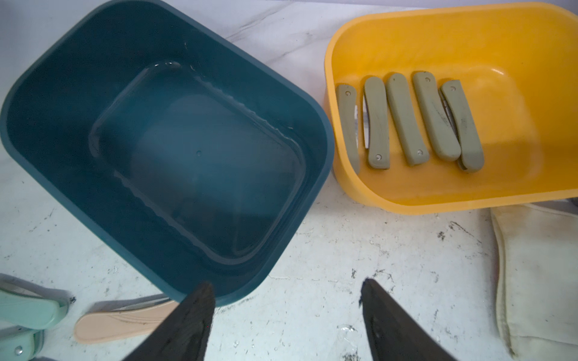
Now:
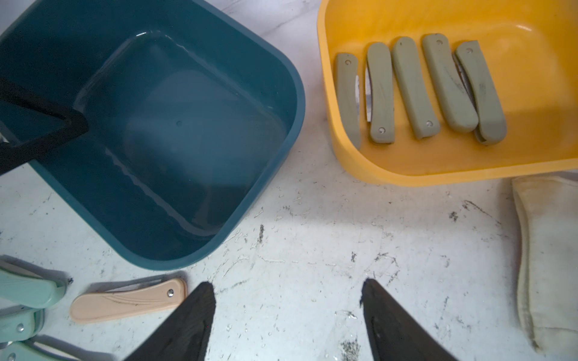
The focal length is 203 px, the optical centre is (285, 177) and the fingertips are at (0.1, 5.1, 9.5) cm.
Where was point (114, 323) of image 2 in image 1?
[119, 342]
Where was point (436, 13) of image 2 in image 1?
[424, 54]
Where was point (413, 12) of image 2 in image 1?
[405, 52]
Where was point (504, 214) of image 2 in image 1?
[483, 234]
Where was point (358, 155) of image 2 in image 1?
[358, 180]
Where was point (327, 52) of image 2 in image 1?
[332, 83]
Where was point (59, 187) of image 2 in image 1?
[68, 202]
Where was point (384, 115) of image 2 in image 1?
[380, 142]
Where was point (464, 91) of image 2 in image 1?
[448, 124]
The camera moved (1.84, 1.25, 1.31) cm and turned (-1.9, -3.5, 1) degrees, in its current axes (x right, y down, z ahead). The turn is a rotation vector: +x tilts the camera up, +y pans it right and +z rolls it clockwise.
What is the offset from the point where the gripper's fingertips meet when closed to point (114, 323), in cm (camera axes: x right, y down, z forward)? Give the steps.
In image 1: (119, 342)
Lens distortion: small
Corrected for the turn = (119, 342) rotated by (1.9, 3.5, -1) degrees = (145, 327)
Disparity in x = 145 − 114 = 31 px
Pixels from centre = 145 − 285 = -140 px
Depth = (focal length × move right − pixels from centre × move ahead) ÷ disparity = (203 × 1.84 − (-140) × 1.31) ÷ 31 = (373.52 − (-183.4)) ÷ 31 = 556.92 ÷ 31 = 18.0 cm
Right of the camera ≈ -15.2 cm
Down from the camera ≈ 12.1 cm
From the fingertips = (right, down, depth) − fingertips = (-15.2, 12.1, 18.0) − (0.1, 5.1, 9.5) = (-15.3, 7.0, 8.5) cm
Is that point where the fingertips would close? no
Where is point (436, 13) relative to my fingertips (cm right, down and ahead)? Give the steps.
In image 1: (424, 54)
Lens distortion: small
Corrected for the turn = (424, 54) rotated by (1.9, 3.5, -1) degrees = (444, 36)
Disparity in y = 36 − 13 = 23 px
Pixels from centre = 36 − 177 = -141 px
Depth = (focal length × move down − pixels from centre × move ahead) ÷ disparity = (203 × 1.25 − (-141) × 1.31) ÷ 23 = (253.75 − (-184.71)) ÷ 23 = 438.46 ÷ 23 = 19.1 cm
Right of the camera ≈ 14.3 cm
Down from the camera ≈ -14.4 cm
From the fingertips = (right, down, depth) − fingertips = (14.3, -14.4, 19.1) − (0.1, 5.1, 9.5) = (14.2, -19.5, 9.6) cm
Is that point where the fingertips would close? no
